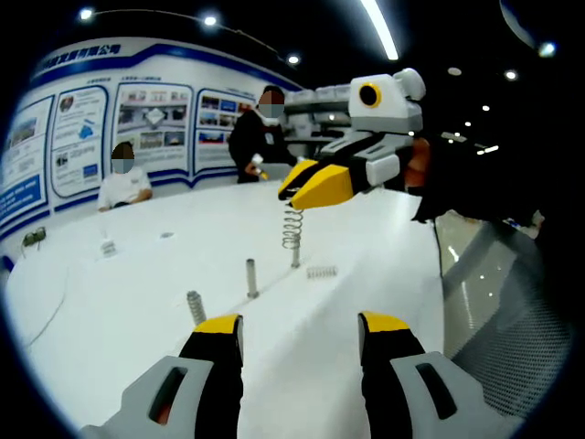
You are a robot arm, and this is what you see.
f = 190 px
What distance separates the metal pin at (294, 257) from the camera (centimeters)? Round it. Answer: 33 cm
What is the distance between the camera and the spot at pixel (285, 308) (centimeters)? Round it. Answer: 24 cm
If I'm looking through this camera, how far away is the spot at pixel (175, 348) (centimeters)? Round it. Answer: 15 cm
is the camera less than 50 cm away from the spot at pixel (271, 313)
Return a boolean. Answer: true
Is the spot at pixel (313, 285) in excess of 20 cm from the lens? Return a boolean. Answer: true
